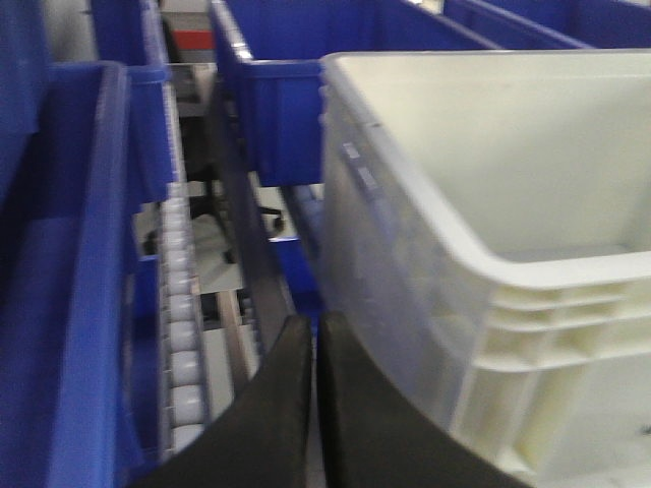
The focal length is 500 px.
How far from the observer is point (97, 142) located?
1.192 ft

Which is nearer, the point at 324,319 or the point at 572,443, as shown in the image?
the point at 324,319

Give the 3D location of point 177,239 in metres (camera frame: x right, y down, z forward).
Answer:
(-0.150, 0.019, 0.554)

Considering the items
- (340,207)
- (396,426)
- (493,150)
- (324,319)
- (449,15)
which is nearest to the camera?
(396,426)

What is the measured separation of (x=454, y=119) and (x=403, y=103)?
54 mm

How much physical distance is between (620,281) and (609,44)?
3.203 ft

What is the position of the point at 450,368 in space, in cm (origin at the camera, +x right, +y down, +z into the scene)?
(6.5, 7.0, 24.1)

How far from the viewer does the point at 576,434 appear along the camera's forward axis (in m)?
0.294

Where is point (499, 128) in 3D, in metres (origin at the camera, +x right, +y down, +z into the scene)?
(0.175, -0.089, 0.477)

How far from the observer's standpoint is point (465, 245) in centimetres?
20.7

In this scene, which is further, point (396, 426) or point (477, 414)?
point (477, 414)

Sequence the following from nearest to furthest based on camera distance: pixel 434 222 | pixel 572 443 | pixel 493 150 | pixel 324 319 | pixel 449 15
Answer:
1. pixel 324 319
2. pixel 434 222
3. pixel 572 443
4. pixel 493 150
5. pixel 449 15

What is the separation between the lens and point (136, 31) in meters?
0.875

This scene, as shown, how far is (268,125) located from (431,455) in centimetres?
55.6

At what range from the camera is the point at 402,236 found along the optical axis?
264 mm

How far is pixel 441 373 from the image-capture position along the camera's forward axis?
24.9 centimetres

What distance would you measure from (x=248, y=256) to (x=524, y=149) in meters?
0.291

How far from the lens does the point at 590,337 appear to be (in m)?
0.228

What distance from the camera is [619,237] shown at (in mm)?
576

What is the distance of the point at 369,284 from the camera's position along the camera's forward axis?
0.358m

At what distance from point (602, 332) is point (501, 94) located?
28.8 cm

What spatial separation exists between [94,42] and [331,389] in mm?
882

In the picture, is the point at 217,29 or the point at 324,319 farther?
the point at 217,29
